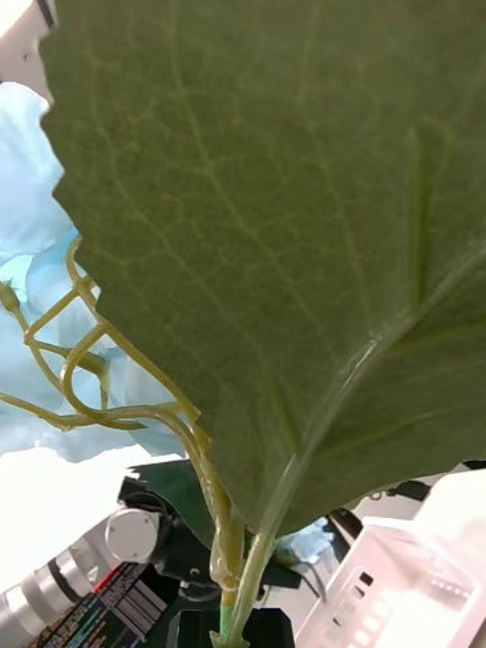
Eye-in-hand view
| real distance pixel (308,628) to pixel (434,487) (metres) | 0.396 |
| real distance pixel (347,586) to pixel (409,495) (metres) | 0.311 |
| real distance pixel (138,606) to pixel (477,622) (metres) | 1.587 |
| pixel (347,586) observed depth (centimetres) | 78.7 |
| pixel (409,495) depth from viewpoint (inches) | 40.9 |
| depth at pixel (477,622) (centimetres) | 54.3 |
